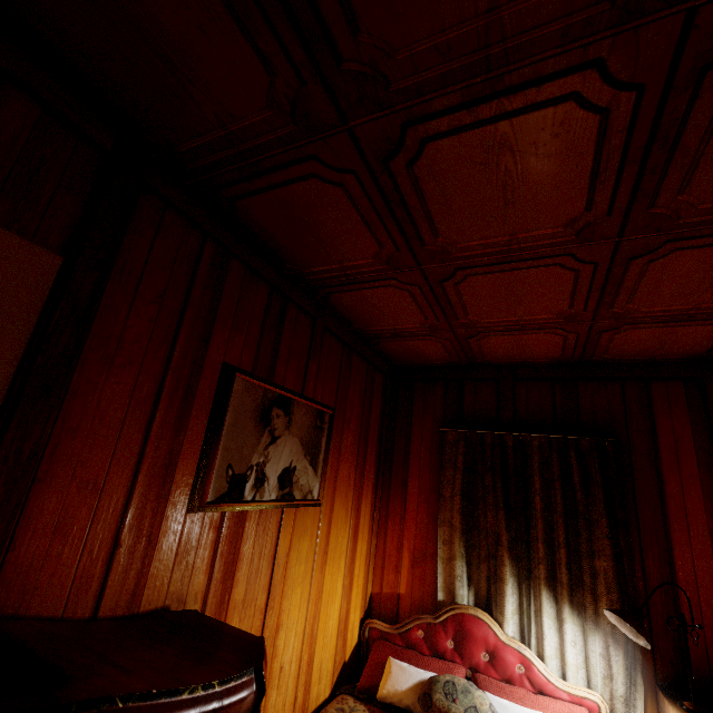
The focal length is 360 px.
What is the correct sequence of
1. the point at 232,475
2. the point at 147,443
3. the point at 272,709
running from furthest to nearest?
1. the point at 272,709
2. the point at 232,475
3. the point at 147,443

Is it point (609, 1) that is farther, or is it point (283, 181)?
point (283, 181)

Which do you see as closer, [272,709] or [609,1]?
[609,1]

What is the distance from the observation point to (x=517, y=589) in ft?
8.20

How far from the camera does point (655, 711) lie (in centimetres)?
211

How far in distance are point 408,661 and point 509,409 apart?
1.97 m

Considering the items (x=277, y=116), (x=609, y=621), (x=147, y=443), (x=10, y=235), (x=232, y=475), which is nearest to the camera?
(x=10, y=235)

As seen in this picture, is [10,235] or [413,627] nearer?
[10,235]

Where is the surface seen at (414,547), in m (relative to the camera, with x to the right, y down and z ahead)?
(0.49, 1.59, 2.96)

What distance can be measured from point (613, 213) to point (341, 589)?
2731 mm

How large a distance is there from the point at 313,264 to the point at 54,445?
1337 mm

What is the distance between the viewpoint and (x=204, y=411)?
5.03 ft

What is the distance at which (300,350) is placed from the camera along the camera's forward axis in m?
2.18

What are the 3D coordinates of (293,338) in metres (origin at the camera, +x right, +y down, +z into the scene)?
(-0.37, -0.11, 2.12)

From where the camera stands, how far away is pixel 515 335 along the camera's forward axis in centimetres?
250

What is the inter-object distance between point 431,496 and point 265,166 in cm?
274

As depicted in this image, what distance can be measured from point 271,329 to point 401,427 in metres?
1.85

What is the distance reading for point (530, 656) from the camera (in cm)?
229

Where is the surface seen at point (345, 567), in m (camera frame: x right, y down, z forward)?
(-0.08, 1.55, 2.61)

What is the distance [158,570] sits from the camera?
4.36 feet

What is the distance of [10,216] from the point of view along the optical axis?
979 millimetres

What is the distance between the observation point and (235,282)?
1.72 metres

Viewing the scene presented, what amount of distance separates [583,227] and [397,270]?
0.83m
